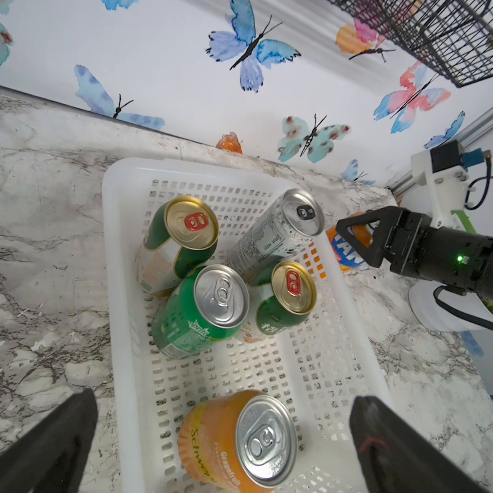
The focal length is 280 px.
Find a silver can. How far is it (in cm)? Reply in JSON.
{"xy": [289, 226], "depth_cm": 27.0}
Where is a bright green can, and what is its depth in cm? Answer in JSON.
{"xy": [201, 317], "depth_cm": 22.2}
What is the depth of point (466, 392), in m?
0.512
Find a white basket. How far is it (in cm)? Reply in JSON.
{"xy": [313, 367], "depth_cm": 35.0}
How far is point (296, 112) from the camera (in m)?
0.498
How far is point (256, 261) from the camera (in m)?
0.325
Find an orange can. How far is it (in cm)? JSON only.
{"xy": [236, 437], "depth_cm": 19.4}
